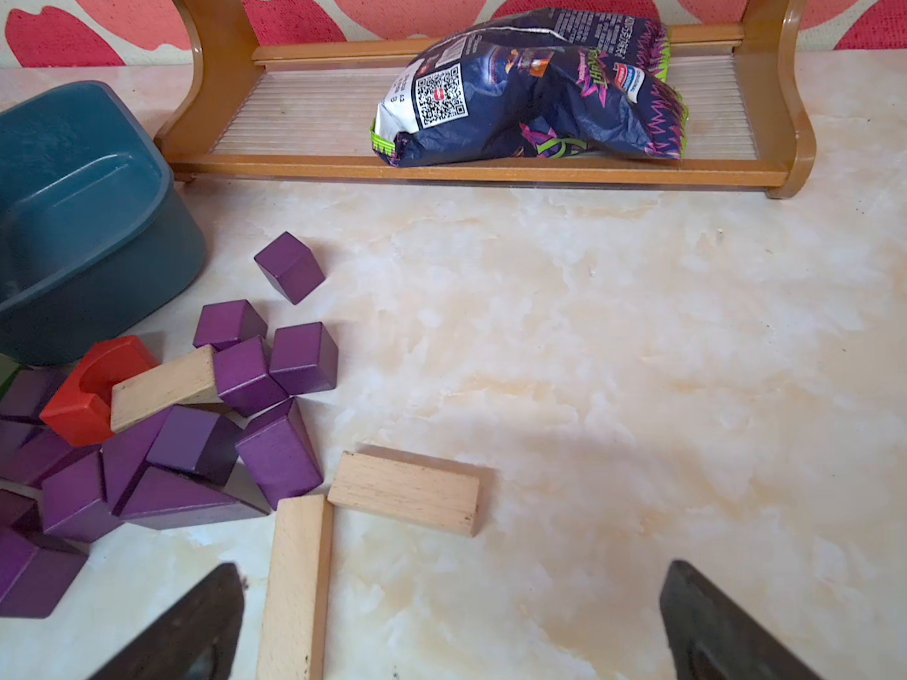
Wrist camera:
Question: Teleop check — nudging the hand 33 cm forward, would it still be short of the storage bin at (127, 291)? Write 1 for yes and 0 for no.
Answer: 0

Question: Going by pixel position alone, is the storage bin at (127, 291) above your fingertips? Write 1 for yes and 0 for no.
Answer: 1.

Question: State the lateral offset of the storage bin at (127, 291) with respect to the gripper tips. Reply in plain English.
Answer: Roughly 21.6 cm to the left.

